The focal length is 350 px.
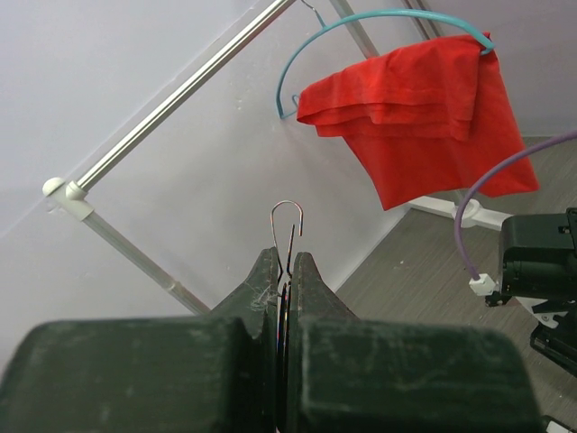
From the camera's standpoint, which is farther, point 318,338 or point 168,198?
point 168,198

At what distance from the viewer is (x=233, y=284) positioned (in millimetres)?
785

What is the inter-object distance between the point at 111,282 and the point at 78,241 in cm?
10.1

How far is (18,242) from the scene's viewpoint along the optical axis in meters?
0.628

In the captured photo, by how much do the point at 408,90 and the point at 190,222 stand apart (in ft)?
1.563

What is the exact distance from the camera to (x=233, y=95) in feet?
2.330

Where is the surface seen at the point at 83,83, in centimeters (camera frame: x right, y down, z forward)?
(-36.4, -23.9, 61.9)

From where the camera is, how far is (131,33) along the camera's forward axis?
0.630 metres

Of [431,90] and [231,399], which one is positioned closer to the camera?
[231,399]

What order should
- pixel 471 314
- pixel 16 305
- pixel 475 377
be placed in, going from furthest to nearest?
1. pixel 16 305
2. pixel 471 314
3. pixel 475 377

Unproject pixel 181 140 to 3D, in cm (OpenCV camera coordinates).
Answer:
(-21.1, -15.4, 69.4)

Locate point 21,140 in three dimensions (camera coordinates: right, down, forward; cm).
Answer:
(-46.3, -13.5, 60.4)

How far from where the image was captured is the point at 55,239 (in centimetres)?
64.8

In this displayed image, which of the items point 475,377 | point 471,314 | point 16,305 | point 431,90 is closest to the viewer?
point 475,377

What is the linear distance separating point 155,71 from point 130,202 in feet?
0.826

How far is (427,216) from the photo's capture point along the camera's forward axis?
80.9 cm

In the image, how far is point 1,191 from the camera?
606 mm

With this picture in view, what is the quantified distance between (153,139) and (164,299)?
1.072ft

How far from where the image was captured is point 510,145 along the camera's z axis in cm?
51.1

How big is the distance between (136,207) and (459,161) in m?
0.593

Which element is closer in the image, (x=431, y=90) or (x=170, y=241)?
(x=431, y=90)

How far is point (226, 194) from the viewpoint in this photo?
0.744 metres

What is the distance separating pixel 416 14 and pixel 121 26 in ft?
1.643
